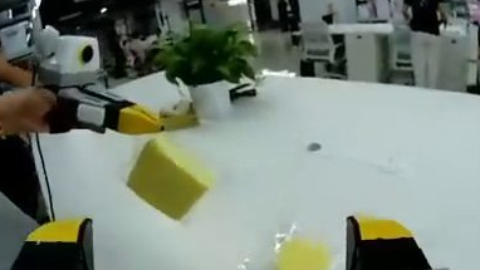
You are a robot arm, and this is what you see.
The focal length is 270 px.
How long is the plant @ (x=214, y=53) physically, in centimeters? approximately 34.1 cm
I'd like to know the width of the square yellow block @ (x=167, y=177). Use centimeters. approximately 8.5 cm
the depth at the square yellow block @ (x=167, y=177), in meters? approximately 0.289 m
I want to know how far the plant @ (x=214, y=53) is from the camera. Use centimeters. approximately 87.9 cm
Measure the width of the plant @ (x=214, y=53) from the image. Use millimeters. approximately 194 mm
